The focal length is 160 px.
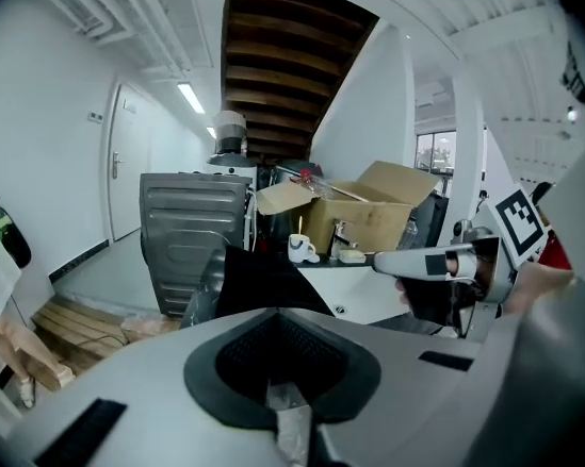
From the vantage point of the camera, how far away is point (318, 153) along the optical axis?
2.290 m

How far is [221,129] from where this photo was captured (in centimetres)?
140.4

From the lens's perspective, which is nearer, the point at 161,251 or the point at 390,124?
the point at 161,251

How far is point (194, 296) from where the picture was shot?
33.8cm

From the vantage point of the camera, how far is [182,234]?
0.665 m

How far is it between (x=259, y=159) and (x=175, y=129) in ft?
7.152

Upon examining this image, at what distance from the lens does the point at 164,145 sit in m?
2.300

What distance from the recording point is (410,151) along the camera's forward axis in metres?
0.954

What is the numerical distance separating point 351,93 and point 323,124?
0.719m

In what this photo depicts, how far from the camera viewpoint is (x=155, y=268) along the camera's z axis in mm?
672

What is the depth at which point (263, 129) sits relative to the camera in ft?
6.729

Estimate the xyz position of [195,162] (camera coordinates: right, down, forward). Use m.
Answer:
(-2.810, -2.090, 3.981)

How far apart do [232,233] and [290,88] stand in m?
1.801

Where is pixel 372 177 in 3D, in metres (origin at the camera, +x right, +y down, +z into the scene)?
(0.606, -0.422, 1.114)

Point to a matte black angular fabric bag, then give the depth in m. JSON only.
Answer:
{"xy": [261, 282], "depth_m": 0.364}

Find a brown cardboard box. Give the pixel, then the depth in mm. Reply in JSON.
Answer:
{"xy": [369, 209], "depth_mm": 697}

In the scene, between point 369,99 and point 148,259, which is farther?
point 369,99

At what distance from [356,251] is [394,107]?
47.22 inches

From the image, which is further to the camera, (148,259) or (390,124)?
(390,124)
